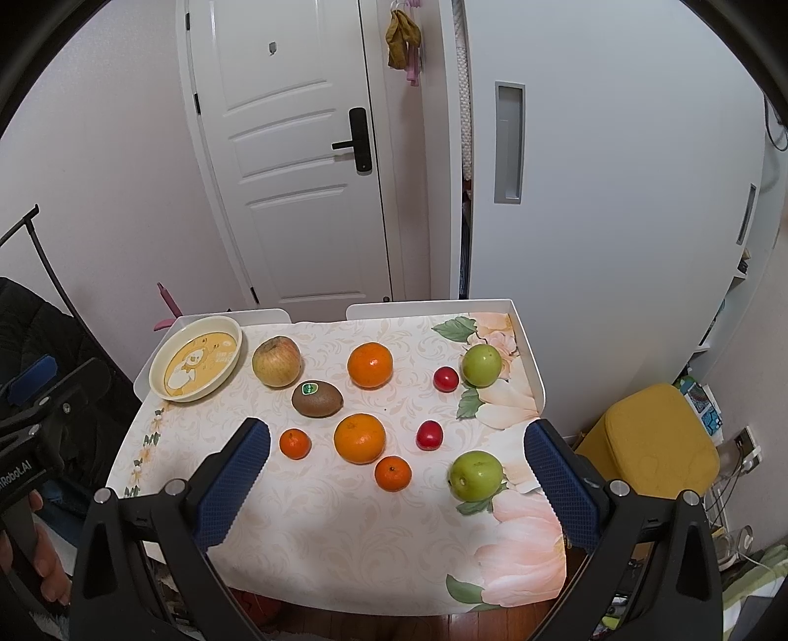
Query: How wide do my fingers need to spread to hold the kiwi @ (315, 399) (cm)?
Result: 4.6 centimeters
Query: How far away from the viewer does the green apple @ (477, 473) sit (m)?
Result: 0.253 meters
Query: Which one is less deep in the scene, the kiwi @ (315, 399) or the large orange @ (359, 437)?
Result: The large orange
